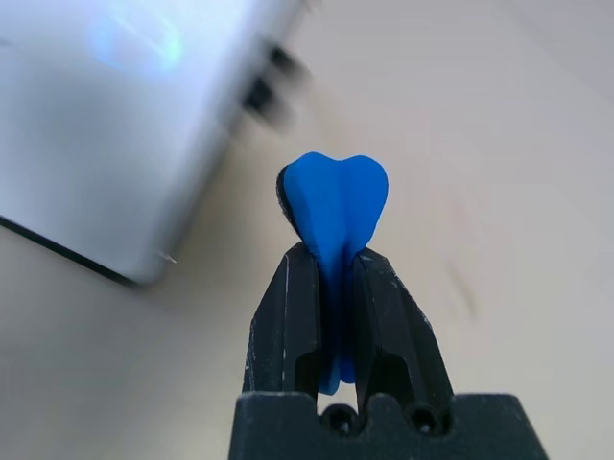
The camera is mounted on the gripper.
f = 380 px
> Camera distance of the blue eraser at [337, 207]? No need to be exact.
4 inches
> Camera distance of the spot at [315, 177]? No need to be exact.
4 inches
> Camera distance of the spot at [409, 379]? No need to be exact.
3 inches
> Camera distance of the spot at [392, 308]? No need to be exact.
3 inches
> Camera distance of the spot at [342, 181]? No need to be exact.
4 inches
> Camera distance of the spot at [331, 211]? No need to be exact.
4 inches
